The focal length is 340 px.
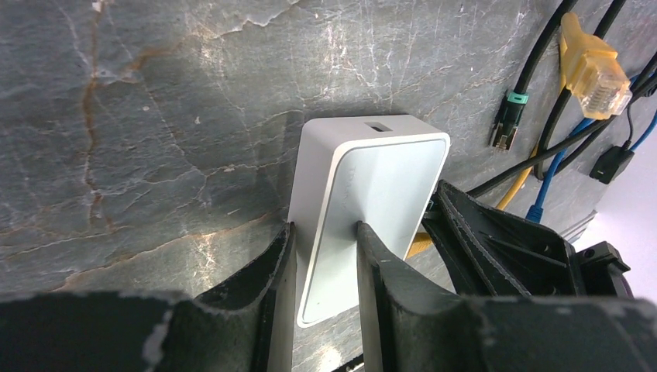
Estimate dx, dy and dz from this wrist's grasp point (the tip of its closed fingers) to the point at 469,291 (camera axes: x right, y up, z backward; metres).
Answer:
(0.075, -0.038, -0.031)

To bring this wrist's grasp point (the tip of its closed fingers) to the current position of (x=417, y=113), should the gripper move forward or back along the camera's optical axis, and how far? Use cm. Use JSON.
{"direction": "forward", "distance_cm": 2.0}

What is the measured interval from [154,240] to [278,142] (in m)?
0.056

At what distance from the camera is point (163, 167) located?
10.6cm

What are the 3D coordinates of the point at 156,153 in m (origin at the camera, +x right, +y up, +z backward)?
(-0.055, 0.010, -0.102)

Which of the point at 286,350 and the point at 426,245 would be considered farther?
the point at 426,245

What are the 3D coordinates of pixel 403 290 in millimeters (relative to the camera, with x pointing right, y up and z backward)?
(15, -23, -75)

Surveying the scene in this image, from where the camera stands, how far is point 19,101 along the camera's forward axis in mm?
78

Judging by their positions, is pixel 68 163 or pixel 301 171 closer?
pixel 68 163

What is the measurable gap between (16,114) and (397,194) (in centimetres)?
12.5

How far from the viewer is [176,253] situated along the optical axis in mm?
126

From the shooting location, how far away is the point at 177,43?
9.0cm

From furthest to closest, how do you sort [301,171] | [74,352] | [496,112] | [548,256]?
[496,112], [548,256], [301,171], [74,352]

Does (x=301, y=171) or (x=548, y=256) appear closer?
(x=301, y=171)

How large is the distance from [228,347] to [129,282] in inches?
3.65

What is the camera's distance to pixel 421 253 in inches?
10.44

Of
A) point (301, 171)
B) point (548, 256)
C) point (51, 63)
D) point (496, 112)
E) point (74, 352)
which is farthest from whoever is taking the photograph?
point (496, 112)

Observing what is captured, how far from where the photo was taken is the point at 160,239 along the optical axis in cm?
11.9

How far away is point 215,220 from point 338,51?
3.08 inches

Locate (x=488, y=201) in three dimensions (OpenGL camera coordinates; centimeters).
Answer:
(13.4, -1.2, -29.1)

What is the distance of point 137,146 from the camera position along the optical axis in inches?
3.86

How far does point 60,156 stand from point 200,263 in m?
0.064

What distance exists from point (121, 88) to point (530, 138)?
288 mm

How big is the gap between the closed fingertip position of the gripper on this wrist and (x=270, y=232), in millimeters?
27

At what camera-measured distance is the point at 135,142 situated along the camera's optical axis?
9.7 cm

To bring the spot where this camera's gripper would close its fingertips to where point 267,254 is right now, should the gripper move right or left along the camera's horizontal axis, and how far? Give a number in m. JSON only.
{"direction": "left", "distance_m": 0.018}

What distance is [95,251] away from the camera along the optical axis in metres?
0.107
